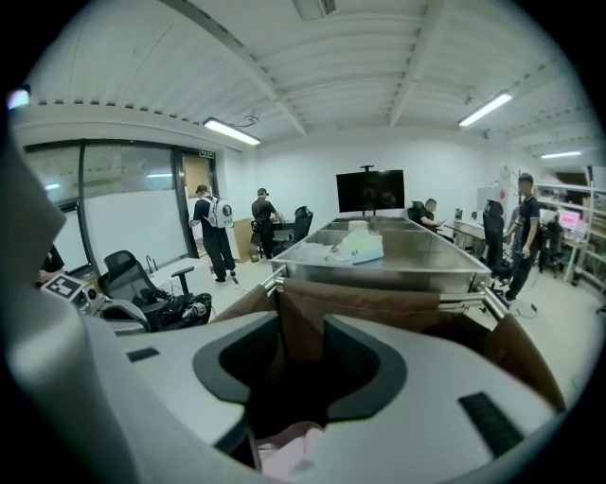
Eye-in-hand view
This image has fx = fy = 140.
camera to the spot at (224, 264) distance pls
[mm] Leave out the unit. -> 2407
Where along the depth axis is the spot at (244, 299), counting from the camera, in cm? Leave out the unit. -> 23.0
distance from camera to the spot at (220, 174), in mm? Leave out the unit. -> 2803
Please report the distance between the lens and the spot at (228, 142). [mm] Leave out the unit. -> 2614
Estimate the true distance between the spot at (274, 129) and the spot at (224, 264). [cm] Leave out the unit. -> 297.6
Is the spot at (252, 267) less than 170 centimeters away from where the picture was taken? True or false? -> False.
